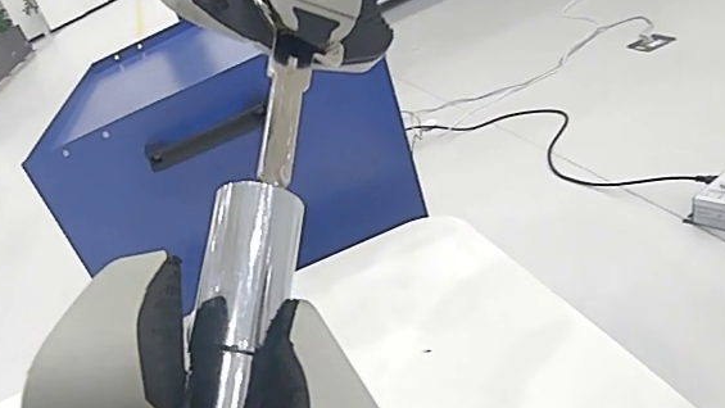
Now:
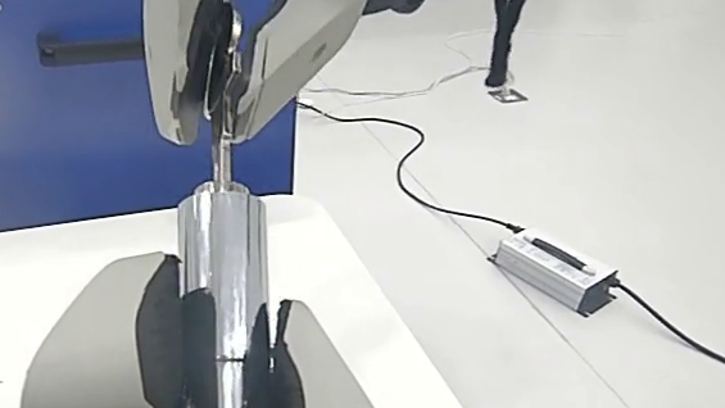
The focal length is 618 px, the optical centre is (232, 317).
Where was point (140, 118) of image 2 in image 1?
hidden
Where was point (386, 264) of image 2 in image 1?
[564, 260]
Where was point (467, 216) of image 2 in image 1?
[644, 182]
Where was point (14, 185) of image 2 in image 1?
hidden
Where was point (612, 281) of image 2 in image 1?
out of view
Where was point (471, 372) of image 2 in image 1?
[701, 353]
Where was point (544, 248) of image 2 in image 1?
out of view
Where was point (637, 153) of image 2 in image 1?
out of view
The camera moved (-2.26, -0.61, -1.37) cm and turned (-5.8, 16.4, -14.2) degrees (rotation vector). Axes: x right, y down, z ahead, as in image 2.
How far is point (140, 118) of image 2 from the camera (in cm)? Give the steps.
Same point in image 1: hidden, so can't triangulate
Depth by eye ≈ 67.2 cm
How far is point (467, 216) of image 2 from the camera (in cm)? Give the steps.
Same point in image 1: (644, 182)
Lens distortion: too large to triangulate
Depth by eye ≈ 175.9 cm
